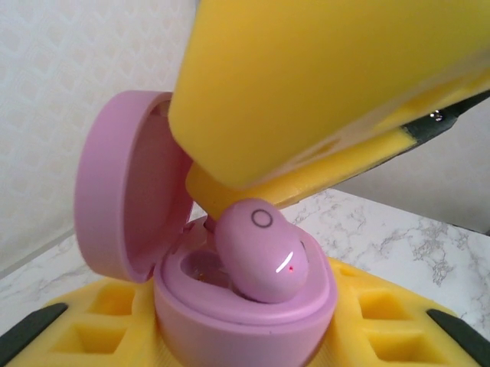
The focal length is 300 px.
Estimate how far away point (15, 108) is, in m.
0.454
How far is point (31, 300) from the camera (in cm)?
44.4
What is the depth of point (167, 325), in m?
0.055
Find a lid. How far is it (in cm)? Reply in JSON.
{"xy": [133, 202], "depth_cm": 6.8}
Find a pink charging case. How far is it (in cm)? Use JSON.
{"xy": [135, 235], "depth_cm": 6.8}
